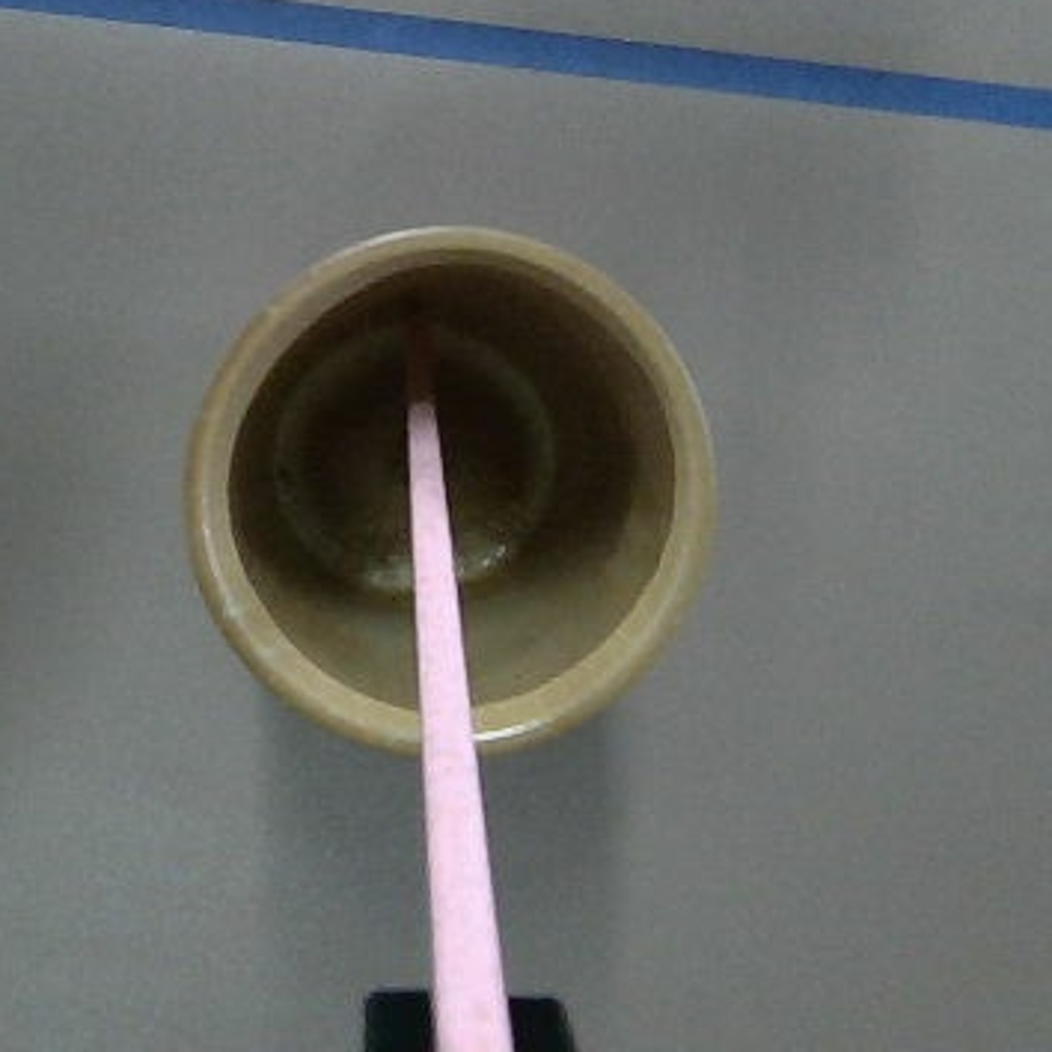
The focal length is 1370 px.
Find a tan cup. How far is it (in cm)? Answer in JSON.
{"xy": [592, 369], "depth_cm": 24.7}
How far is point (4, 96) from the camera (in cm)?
34.8
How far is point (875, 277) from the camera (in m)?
0.345
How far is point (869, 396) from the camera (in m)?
0.344
